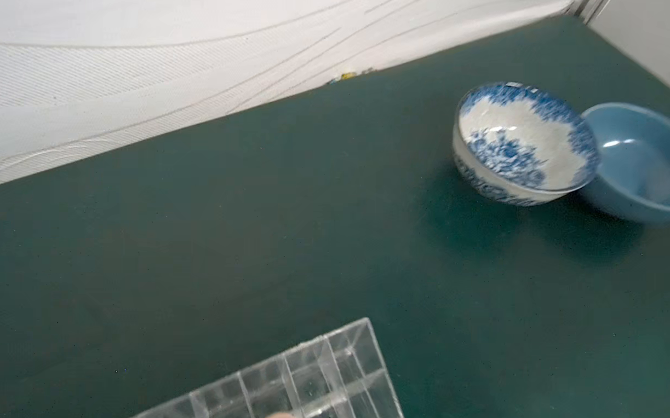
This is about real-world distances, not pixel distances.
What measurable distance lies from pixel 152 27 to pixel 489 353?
13.60 inches

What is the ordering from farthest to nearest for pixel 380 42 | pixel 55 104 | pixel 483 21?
1. pixel 483 21
2. pixel 380 42
3. pixel 55 104

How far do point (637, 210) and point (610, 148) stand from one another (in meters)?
0.09

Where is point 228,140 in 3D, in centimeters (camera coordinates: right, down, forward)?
(-10.0, -5.8, 34.2)

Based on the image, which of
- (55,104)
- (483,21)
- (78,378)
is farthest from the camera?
(483,21)

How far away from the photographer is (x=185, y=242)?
10.94 inches

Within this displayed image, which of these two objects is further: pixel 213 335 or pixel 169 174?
pixel 169 174

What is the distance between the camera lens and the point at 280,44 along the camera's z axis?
14.20 inches

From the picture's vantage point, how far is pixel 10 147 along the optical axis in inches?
11.24

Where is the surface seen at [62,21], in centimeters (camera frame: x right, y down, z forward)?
(-19.5, -12.5, 25.9)

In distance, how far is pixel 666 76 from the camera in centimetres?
49.6

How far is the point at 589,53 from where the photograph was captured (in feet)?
1.62

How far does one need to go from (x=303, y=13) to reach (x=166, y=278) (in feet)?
0.83

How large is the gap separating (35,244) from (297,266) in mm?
198

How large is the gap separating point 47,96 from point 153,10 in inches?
4.16

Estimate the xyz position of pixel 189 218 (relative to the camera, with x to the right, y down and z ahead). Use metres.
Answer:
(-0.119, 0.007, 0.290)

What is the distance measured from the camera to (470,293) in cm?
28.8

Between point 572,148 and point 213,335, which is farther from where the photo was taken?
point 572,148

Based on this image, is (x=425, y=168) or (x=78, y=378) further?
(x=425, y=168)

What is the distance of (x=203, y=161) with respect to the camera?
12.77 inches

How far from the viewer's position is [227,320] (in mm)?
249

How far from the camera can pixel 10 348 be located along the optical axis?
0.717ft

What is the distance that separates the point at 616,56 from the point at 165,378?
0.60 metres
